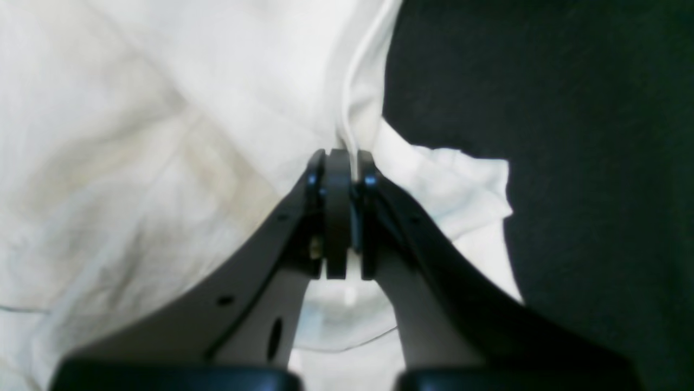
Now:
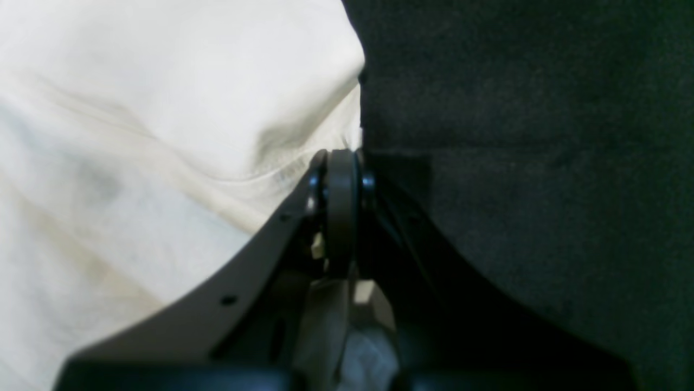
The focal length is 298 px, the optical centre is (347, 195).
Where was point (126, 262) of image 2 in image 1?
[147, 75]
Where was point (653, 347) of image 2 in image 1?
[648, 195]
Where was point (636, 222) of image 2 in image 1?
[632, 64]
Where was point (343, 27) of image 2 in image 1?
out of view
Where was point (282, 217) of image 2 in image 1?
on the gripper
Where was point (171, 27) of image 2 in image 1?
out of view
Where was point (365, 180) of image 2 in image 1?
on the gripper
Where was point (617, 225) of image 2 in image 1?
[616, 66]
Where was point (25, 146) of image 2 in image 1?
out of view
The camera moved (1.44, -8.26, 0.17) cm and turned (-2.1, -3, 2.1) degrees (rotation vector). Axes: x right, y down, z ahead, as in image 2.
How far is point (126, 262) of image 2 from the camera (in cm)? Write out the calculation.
Same point in image 1: (147, 75)
Lens distortion: small
Corrected for the turn = (147, 75) rotated by (2.1, 3, -2.1) degrees = (162, 73)
Disparity in y = 73 − 262 = -189 px
Pixels from centre = 73 − 195 = -122 px
Depth = (focal length × move down − pixels from centre × move ahead) ÷ disparity = (298 × (-8.26) − (-122) × 0.17) ÷ (-189) = (-2461.48 − (-20.74)) ÷ (-189) = -2440.74 ÷ (-189) = 12.9 cm
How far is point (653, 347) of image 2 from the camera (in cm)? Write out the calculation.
Same point in image 1: (648, 195)
Lens distortion: small
Corrected for the turn = (648, 195) rotated by (2.1, 3, -2.1) degrees = (681, 172)
Disparity in y = 172 − 347 = -175 px
Pixels from centre = 172 − 195 = -23 px
Depth = (focal length × move down − pixels from centre × move ahead) ÷ disparity = (298 × (-8.26) − (-23) × 0.17) ÷ (-175) = (-2461.48 − (-3.91)) ÷ (-175) = -2457.57 ÷ (-175) = 14.0 cm
